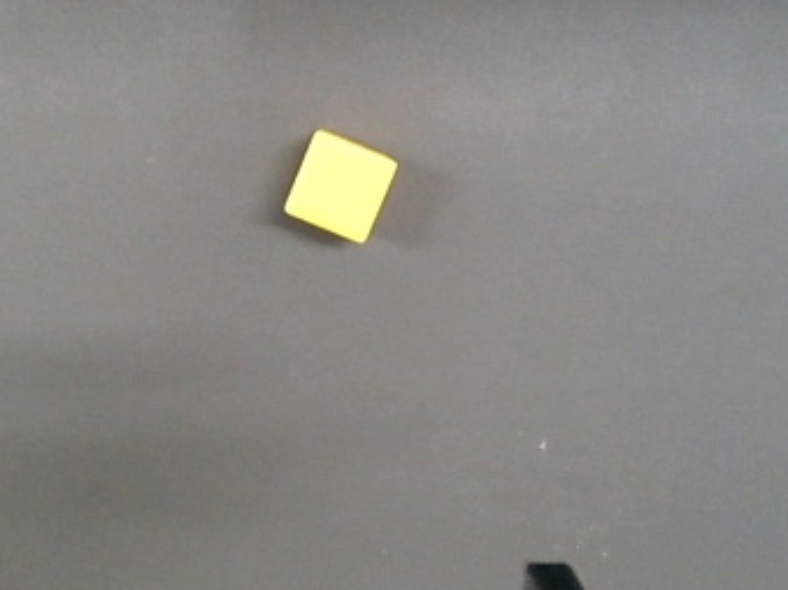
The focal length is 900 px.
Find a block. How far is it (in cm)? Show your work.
Position in the image: (345, 180)
Endpoints: (322, 229), (357, 146)
Size in pixels = √((357 - 322)² + (229 - 146)²) = 90 px
Physical size ≈ 5.1 cm
Distance from the camera = focal length × physical size / size in pixels = 900 × 5.1 / 90 = 51.0 cm
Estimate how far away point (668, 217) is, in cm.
55.5
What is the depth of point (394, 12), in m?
0.54
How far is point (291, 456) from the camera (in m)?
0.59
